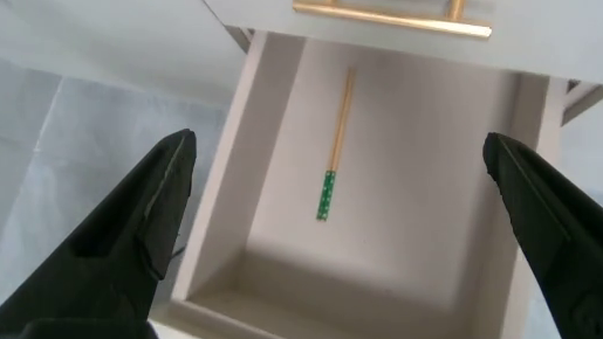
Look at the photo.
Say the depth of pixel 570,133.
49.0cm.
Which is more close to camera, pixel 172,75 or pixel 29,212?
Pixel 172,75.
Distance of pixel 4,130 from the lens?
104.5cm.
